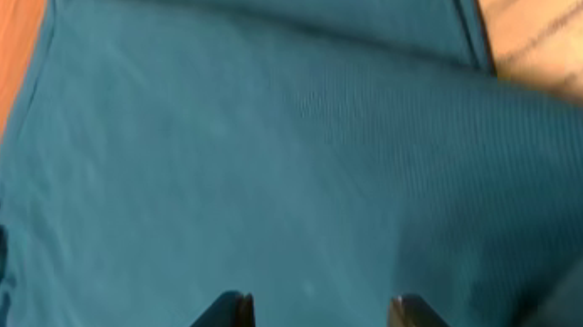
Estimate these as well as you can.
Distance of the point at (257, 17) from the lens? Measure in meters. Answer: 0.175m.
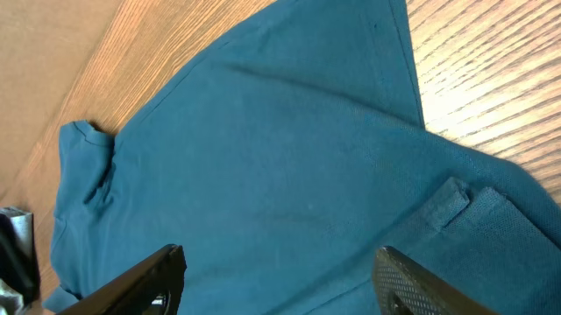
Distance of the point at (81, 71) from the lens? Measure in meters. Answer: 0.503m.
